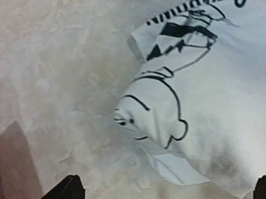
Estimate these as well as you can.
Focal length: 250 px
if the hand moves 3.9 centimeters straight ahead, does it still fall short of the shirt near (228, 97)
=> yes
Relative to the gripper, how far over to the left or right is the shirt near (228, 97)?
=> That's 4.5 centimeters to the right.
